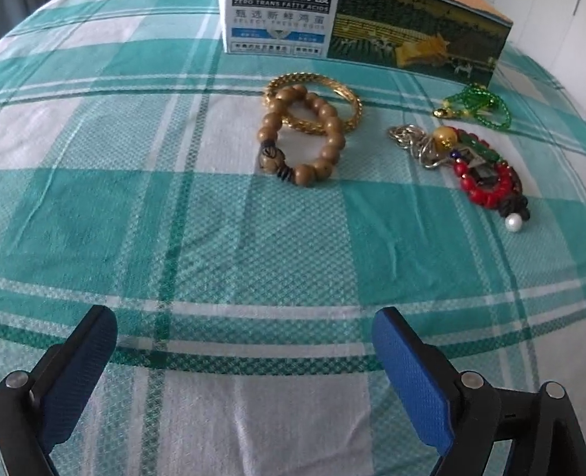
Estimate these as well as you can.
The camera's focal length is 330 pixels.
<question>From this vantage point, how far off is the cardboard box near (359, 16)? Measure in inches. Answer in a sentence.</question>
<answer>The cardboard box near (359, 16) sits 8.7 in from the camera.</answer>
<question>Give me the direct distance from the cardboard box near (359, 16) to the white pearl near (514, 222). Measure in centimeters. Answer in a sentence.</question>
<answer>The direct distance between the cardboard box near (359, 16) and the white pearl near (514, 222) works out to 19.0 cm.</answer>
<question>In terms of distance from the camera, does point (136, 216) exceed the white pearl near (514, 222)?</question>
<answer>no</answer>
